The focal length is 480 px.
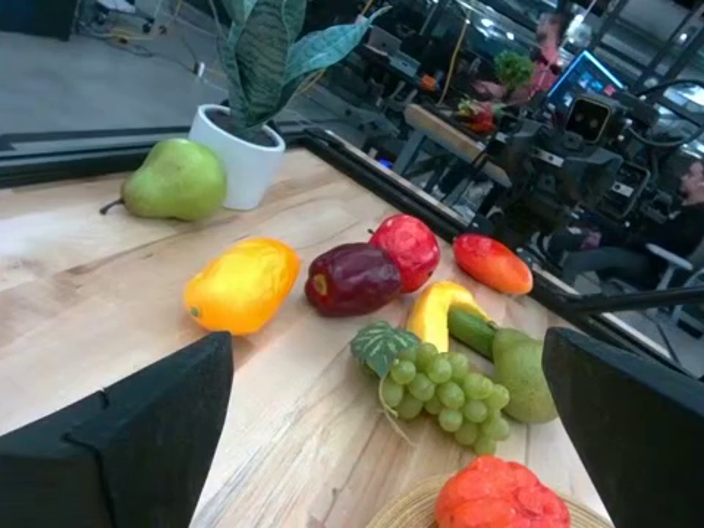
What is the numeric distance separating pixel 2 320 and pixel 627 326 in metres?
0.815

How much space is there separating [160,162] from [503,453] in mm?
372

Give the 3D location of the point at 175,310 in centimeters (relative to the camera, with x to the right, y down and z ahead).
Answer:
(-12.6, 3.3, 33.6)

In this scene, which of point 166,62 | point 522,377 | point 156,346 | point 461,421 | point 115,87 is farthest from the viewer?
point 166,62

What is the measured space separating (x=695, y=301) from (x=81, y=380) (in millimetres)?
756

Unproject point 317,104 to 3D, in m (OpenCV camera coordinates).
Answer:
(-0.344, -1.573, 4.701)

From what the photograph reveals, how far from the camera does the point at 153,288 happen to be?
0.343 metres

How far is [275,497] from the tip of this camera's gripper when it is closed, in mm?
189

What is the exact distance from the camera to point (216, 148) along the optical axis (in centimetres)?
47.0

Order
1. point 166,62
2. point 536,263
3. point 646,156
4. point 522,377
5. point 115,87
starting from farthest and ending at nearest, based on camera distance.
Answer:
1. point 166,62
2. point 115,87
3. point 536,263
4. point 646,156
5. point 522,377

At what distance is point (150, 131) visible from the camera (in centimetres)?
262.2

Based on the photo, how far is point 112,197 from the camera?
40.9cm

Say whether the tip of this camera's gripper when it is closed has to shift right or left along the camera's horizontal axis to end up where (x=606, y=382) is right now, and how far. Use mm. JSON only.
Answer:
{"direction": "right", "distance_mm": 37}

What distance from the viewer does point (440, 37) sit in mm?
4250

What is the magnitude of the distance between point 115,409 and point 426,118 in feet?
6.672

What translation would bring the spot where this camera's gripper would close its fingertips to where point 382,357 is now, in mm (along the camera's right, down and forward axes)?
(13, 45, 225)

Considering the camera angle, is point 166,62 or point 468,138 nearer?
point 468,138

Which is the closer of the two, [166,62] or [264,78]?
[264,78]

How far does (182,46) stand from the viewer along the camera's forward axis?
4.209 meters

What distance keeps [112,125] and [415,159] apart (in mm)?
1599

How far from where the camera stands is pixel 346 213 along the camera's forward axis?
2.132 ft

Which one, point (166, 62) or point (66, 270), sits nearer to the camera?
point (66, 270)

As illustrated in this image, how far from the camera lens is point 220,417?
0.321ft

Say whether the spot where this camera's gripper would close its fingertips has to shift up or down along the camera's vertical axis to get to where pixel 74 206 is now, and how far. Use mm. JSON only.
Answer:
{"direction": "up", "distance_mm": 66}

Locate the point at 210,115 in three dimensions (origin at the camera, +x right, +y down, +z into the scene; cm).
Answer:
(-14.9, -15.7, 49.8)

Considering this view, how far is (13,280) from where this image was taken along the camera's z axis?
28.7cm

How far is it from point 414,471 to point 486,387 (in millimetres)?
79
